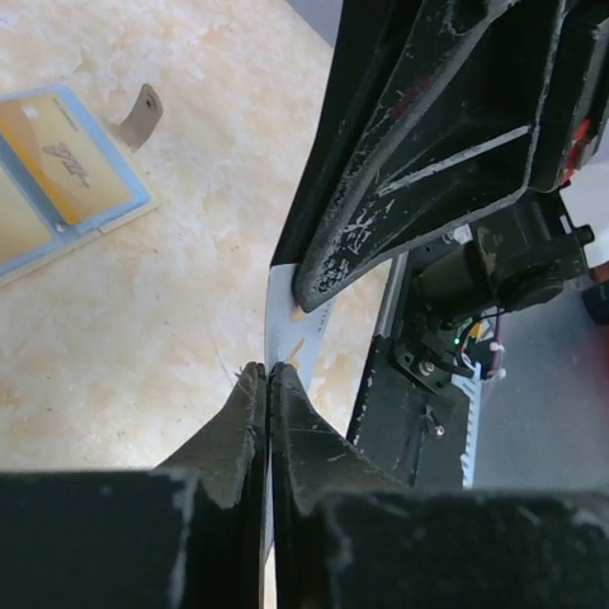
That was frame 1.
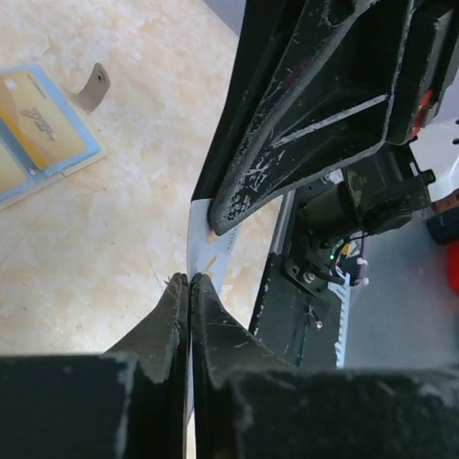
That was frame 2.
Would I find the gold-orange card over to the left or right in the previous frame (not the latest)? Left
